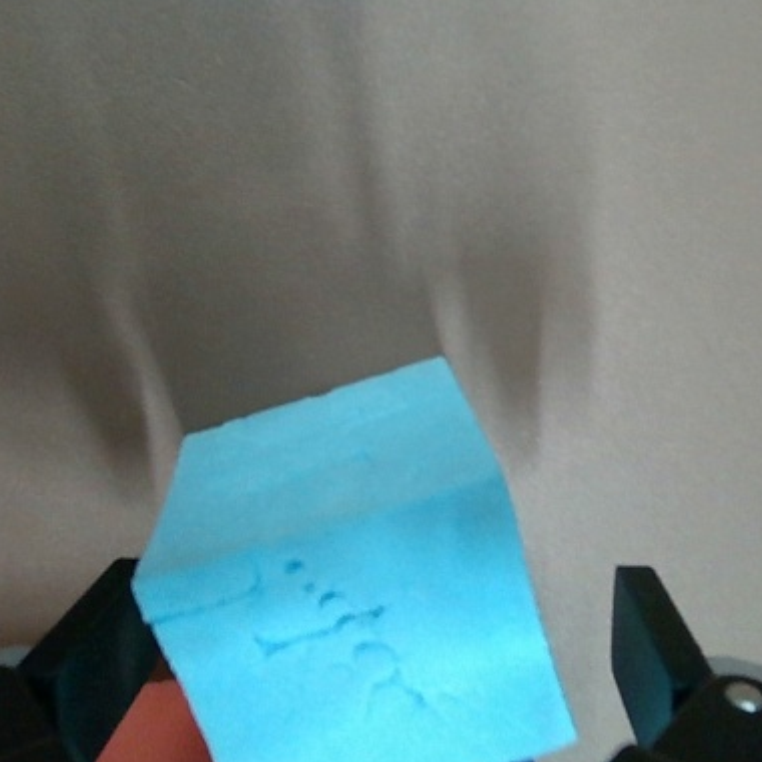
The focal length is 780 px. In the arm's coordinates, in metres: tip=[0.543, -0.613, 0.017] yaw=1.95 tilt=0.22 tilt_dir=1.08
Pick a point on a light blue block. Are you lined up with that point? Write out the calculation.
Light blue block: at (351, 606)
Where the gripper would land: (386, 605)
Gap right in the image ≈ -0.008 m
Gap up in the image ≈ 0.027 m
Image right, in the arm's axes = (cos(yaw), sin(yaw)) = (cos(1.95), sin(1.95)) = (-0.370, 0.929)
Image up, in the arm's axes = (-sin(yaw), cos(yaw)) = (-0.929, -0.370)
Move = gap right · image right + gap up · image up = -0.008 · (-0.370, 0.929) + 0.027 · (-0.929, -0.370) = (-0.022, -0.017) m
Goal = tip + move = (0.543, -0.613) + (-0.022, -0.017) = (0.521, -0.630) m
Length of the move = √((-0.022)² + (-0.017)²) = 0.028 m
Lined up (within 0.02 m)? 0.028 ≥ 0.02, so no
